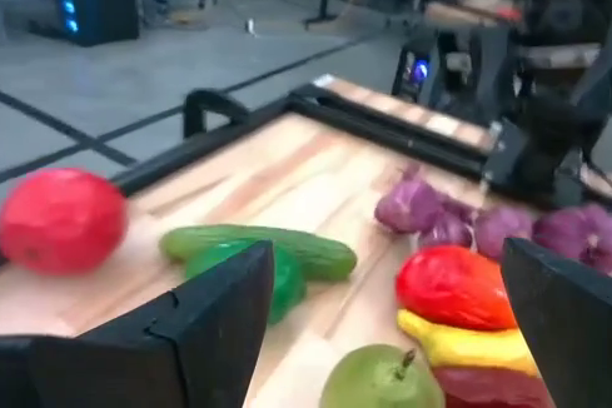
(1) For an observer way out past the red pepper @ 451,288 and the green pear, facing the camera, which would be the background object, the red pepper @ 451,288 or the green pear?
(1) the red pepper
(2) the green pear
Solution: 2
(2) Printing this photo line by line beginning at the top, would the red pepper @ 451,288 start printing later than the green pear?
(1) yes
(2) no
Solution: 2
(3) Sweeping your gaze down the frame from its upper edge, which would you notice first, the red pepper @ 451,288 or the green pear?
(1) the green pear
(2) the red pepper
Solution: 2
